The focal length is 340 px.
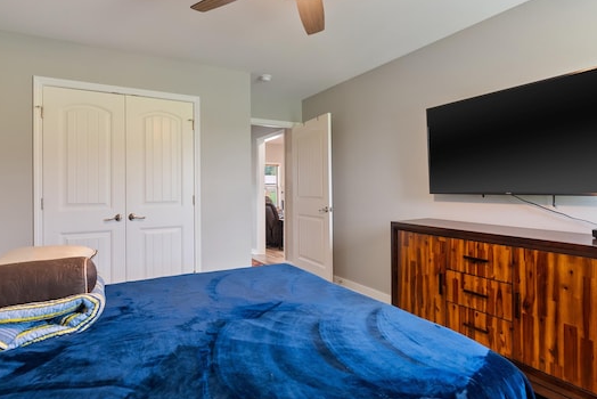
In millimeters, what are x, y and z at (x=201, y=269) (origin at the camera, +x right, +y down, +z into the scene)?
(-1007, 715, 3431)

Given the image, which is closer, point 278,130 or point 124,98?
point 124,98

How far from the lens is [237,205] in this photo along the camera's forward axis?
144 inches

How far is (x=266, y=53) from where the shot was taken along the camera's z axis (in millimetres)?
3124

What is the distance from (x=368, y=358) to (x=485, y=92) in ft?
8.07

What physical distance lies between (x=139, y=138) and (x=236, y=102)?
43.0 inches

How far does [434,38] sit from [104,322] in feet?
10.2

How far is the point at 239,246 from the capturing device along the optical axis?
3672 mm

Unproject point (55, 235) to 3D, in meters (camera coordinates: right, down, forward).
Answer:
(-2.08, 0.30, 2.78)

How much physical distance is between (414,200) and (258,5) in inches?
84.2

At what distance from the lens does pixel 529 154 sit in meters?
2.28

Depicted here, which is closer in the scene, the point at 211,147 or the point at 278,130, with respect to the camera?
the point at 211,147

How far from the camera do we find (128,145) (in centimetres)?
308

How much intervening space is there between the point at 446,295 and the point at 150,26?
9.80 ft

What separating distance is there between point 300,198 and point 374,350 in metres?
3.51

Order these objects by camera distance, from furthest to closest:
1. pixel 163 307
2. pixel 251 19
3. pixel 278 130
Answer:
pixel 278 130 → pixel 251 19 → pixel 163 307

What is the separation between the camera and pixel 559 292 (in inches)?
73.3

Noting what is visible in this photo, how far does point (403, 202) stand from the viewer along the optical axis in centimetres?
334

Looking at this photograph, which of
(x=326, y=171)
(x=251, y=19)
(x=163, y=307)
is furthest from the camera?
(x=326, y=171)

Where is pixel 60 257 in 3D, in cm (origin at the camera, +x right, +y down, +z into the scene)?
(-100, 24, 137)

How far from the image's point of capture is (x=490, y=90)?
2.64 m

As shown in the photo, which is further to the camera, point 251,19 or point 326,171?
point 326,171

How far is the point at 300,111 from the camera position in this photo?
15.9 feet
